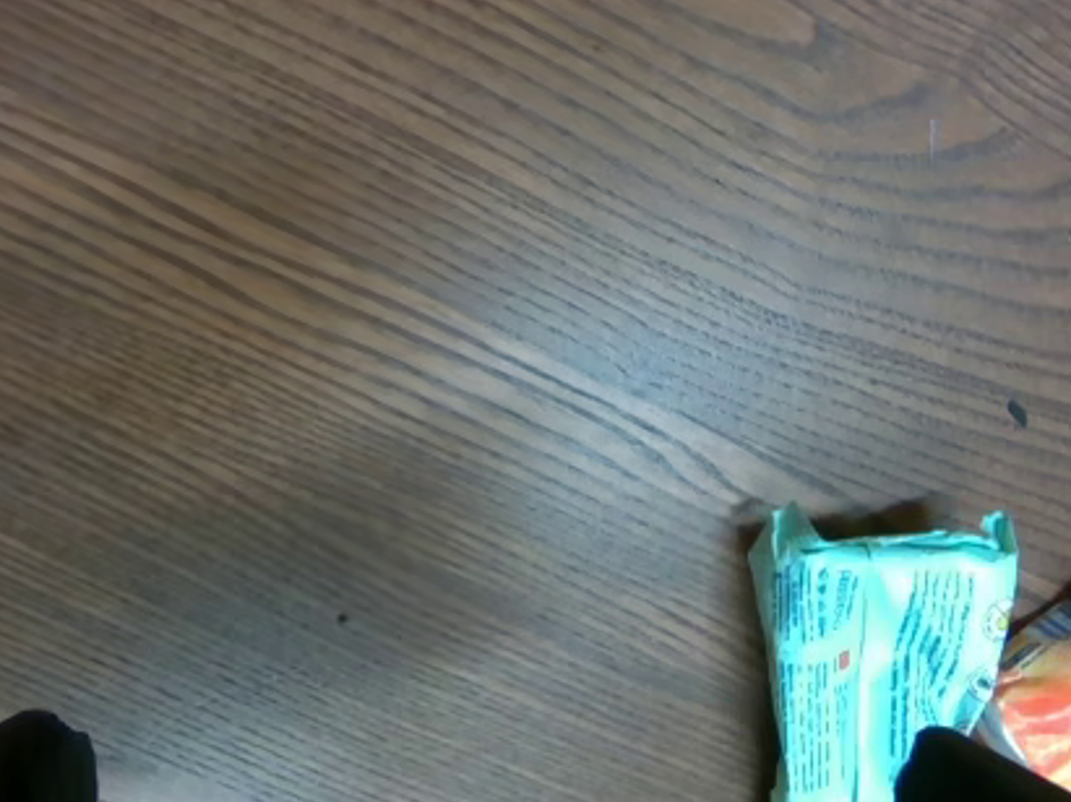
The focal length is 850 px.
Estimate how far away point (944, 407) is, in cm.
26.3
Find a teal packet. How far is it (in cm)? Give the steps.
Location: (887, 608)
Opposite edges: (771, 698), (990, 690)
Apparent size = √((990 - 771)² + (698 - 690)²) = 219 px
True size ≈ 6.0 cm
Depth = focal length · true size / apparent size = 850 · 6.0 / 219 = 23.3 cm
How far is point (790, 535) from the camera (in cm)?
24.5
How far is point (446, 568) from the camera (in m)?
0.26
